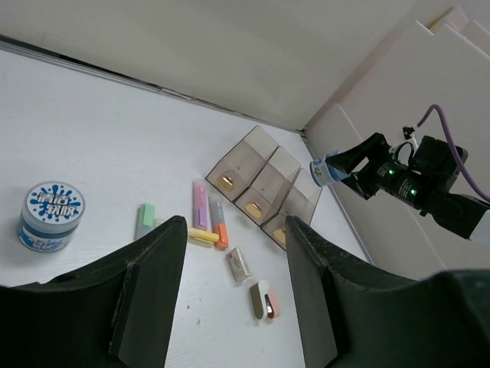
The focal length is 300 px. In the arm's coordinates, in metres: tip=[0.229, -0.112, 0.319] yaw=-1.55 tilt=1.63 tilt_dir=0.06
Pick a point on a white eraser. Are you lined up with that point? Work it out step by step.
White eraser: pixel (239, 264)
Where the gripper would land if lowered straight down: (87, 360)
Gap right in the picture ~ 0.192 m
Gap up in the picture ~ 0.172 m
Picture right, in the arm's axes = (cos(yaw), sin(yaw)) = (cos(-1.55), sin(-1.55)) = (0.021, -1.000)
Picture up, in the arm's axes = (-sin(yaw), cos(yaw)) = (1.000, 0.021)
Move = gap right * picture right + gap up * picture up = 0.192 * (0.021, -1.000) + 0.172 * (1.000, 0.021) = (0.176, -0.188) m
New position = tip + move = (0.229, -0.112) + (0.176, -0.188) = (0.405, -0.300) m
Distance to move = sqrt(0.176**2 + (-0.188)**2) = 0.258 m
Lined up (within 0.02 m)? 0.258 >= 0.02, so no
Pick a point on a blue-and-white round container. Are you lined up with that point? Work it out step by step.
Blue-and-white round container: pixel (53, 207)
Where the gripper would land if lowered straight down: (87, 360)
Gap right in the picture ~ -0.100 m
Gap up in the picture ~ 0.135 m
Picture right, in the arm's axes = (cos(yaw), sin(yaw)) = (cos(-1.55), sin(-1.55)) = (0.021, -1.000)
Picture up, in the arm's axes = (-sin(yaw), cos(yaw)) = (1.000, 0.021)
Move = gap right * picture right + gap up * picture up = -0.100 * (0.021, -1.000) + 0.135 * (1.000, 0.021) = (0.133, 0.103) m
New position = tip + move = (0.229, -0.112) + (0.133, 0.103) = (0.362, -0.009) m
Distance to move = sqrt(0.133**2 + 0.103**2) = 0.168 m
Lined up (within 0.02 m)? 0.168 >= 0.02, so no
